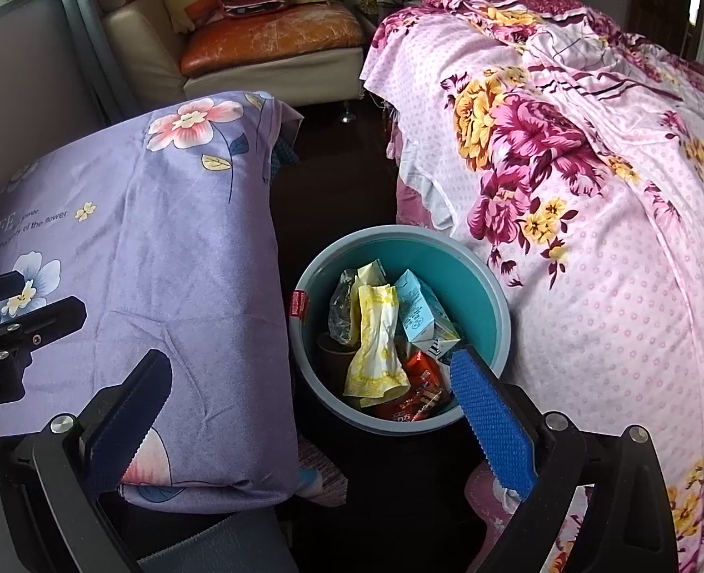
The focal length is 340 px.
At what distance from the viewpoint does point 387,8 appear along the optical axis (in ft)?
4.26

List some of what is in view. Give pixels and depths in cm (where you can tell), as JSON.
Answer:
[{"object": "yellow wrapper", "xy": [376, 342], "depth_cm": 37.9}, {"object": "clear plastic bag", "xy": [341, 305]}, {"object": "teal bin", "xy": [478, 280], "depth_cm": 38.6}, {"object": "cream armchair", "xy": [228, 63], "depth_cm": 89.4}, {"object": "pink floral sheet", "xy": [622, 230]}, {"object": "red wrapper", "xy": [420, 390], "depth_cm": 37.6}]

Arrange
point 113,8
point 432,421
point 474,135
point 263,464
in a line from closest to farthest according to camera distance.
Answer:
1. point 263,464
2. point 432,421
3. point 474,135
4. point 113,8

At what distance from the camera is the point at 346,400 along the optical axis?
0.37 m

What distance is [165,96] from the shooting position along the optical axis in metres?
0.93

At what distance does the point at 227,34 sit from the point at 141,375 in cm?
129.5

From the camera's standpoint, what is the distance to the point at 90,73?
72.2 cm

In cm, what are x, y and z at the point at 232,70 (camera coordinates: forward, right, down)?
(91.6, -38.1, -71.3)

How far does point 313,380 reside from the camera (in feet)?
1.03

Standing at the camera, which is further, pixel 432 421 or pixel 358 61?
pixel 358 61

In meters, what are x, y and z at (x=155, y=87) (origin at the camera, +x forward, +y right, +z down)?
(0.887, -0.666, -0.681)

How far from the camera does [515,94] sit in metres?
0.36

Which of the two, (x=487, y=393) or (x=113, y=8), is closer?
(x=487, y=393)

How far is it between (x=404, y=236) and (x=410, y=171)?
0.845 ft

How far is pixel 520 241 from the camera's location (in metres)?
0.33

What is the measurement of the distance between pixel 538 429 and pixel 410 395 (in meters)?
0.32

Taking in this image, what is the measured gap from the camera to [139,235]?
1.123 ft

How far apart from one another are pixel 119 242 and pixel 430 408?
1.363ft
